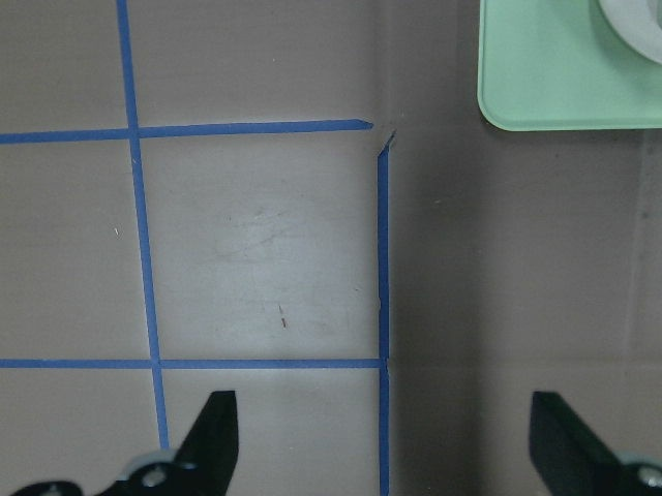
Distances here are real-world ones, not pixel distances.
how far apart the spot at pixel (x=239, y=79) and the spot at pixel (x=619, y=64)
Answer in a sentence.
Taking depth into account, the spot at pixel (x=239, y=79) and the spot at pixel (x=619, y=64) are 0.346m apart.
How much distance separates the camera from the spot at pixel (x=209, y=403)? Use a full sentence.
The distance from the camera to the spot at pixel (x=209, y=403) comes out to 0.139m.
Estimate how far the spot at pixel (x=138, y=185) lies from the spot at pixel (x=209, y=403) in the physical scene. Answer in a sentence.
Taking depth into account, the spot at pixel (x=209, y=403) and the spot at pixel (x=138, y=185) are 0.384m apart.
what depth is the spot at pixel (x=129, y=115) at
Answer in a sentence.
The distance from the camera to the spot at pixel (x=129, y=115) is 0.461m.
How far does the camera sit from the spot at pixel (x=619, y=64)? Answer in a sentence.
From the viewpoint of this photo, the spot at pixel (x=619, y=64) is 0.428m away.
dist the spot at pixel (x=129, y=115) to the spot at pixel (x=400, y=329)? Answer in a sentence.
The distance of the spot at pixel (x=129, y=115) from the spot at pixel (x=400, y=329) is about 0.338m.
